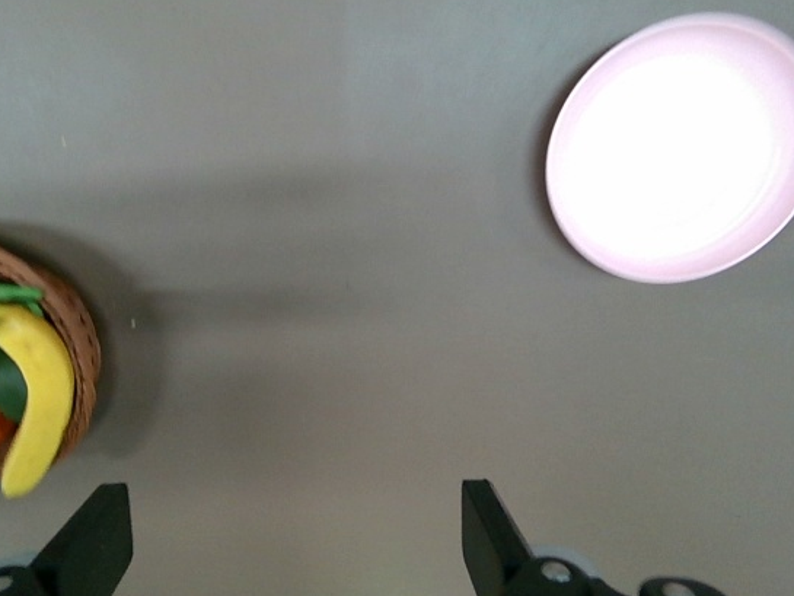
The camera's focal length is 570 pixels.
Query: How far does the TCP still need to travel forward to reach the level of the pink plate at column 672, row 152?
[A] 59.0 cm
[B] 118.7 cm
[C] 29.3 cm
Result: C
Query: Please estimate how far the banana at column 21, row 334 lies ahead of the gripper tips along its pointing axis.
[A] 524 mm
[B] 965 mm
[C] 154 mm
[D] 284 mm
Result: D
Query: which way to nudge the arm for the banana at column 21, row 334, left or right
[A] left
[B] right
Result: A
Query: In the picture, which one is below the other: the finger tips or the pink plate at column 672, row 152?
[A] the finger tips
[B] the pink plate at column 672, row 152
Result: A
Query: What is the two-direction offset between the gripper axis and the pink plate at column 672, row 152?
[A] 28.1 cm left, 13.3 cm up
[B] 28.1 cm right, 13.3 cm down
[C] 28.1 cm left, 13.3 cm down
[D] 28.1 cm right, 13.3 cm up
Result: D
